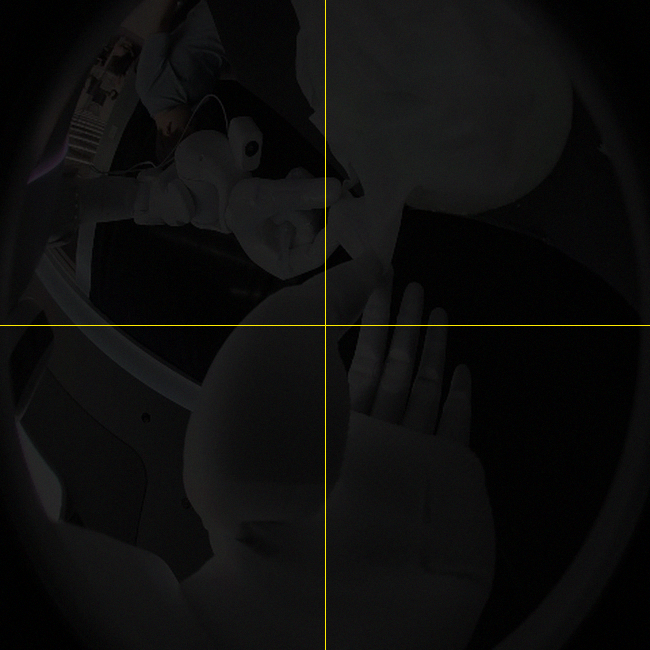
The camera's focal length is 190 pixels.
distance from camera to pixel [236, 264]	1.026 m
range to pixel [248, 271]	1.066 m
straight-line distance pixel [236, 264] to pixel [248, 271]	0.084 m
